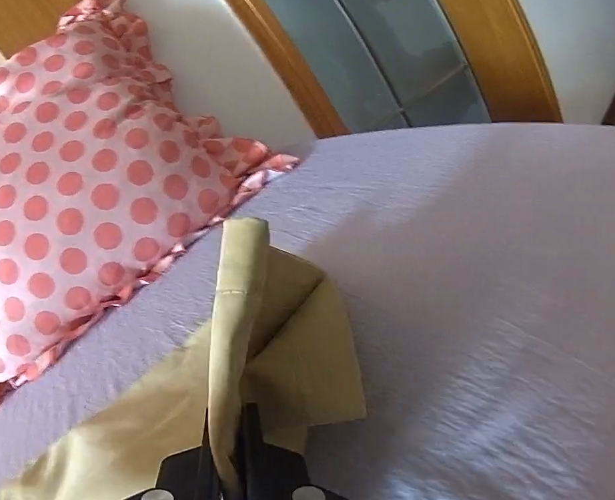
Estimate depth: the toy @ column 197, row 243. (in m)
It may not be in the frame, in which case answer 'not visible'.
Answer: not visible
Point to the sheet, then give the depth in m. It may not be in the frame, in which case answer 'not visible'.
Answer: column 499, row 348, 0.133 metres
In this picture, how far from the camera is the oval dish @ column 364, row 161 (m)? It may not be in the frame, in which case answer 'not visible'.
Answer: not visible
